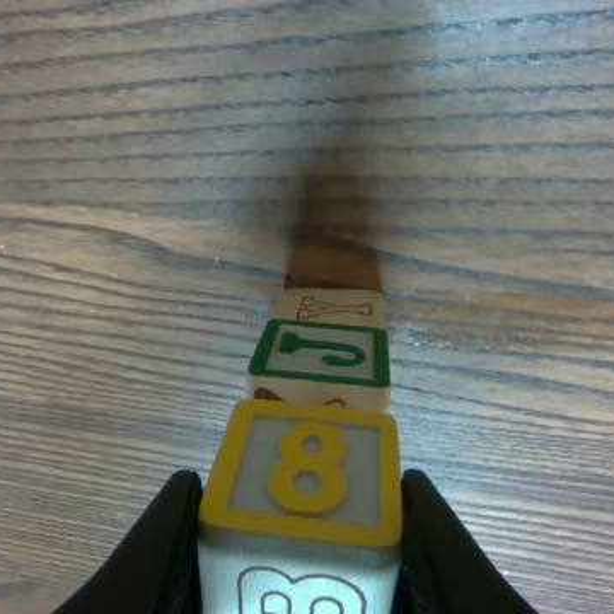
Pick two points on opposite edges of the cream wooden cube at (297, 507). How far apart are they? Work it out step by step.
Physical size ≈ 2.7 cm
Edges: (202, 507), (399, 507)
Apparent size = 399 - 202 = 197 px
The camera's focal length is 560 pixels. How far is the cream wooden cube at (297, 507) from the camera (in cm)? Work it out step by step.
Depth = focal length * physical size / apparent size = 560 * 2.7 / 197 = 7.7 cm
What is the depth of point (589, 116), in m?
0.14
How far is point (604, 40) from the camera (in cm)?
13.3
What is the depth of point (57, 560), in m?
0.23
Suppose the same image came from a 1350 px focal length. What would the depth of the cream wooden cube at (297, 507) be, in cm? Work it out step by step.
Depth = focal length * physical size / apparent size = 1350 * 2.7 / 197 = 18.5 cm
